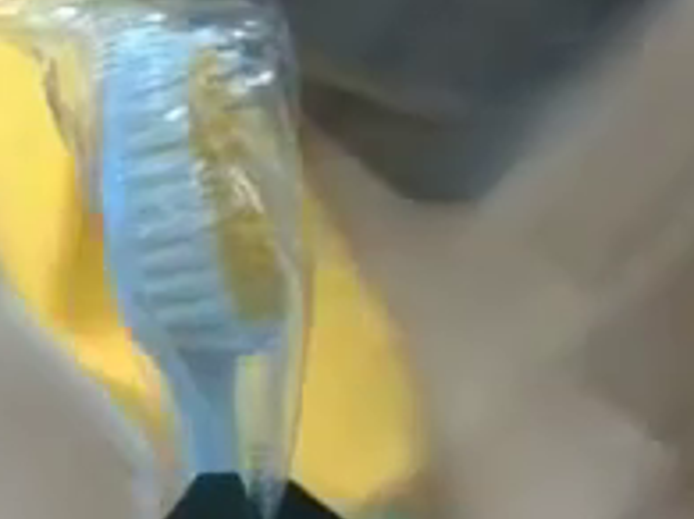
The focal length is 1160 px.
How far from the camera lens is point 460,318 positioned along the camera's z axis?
1.131 feet

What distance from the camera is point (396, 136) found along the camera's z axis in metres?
0.353

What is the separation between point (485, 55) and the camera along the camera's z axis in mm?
373

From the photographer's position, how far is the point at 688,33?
1.246 ft

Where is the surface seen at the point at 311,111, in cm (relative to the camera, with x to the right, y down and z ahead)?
(-1.3, -4.5, 36.3)

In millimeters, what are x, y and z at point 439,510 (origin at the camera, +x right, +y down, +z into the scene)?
(24, 70, 324)

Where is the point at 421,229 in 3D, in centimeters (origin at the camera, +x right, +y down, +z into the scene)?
(2.0, -0.8, 35.4)

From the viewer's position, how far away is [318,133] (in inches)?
14.31

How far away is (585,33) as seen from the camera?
0.377 meters

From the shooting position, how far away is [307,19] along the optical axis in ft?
1.232

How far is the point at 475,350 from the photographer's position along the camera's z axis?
0.342m

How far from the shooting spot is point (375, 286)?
347mm

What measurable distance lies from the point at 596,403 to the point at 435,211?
0.236 ft
